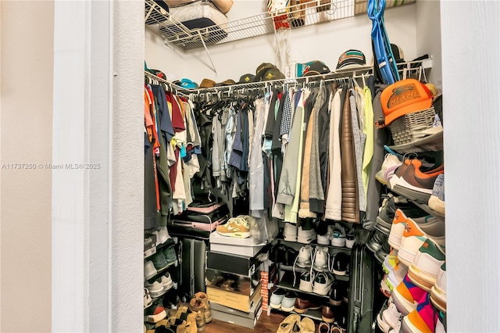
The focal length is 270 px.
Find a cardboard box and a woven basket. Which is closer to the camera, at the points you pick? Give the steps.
Cardboard box: at (235, 245), depth ≈ 179.5 cm
Woven basket: at (412, 126), depth ≈ 98.1 cm
Comparison: 98.1 < 179.5
Closer: woven basket
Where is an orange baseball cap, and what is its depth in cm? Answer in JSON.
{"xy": [404, 99], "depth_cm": 102.8}
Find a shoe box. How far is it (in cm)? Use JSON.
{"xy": [232, 263], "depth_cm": 178.7}
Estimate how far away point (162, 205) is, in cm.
153.8
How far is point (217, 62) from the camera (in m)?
2.336
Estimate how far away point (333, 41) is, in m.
1.961
